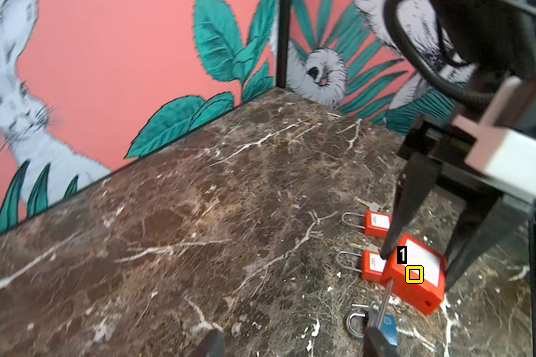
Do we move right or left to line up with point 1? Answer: Point 1? right.
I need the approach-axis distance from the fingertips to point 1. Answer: Estimated 80 mm.
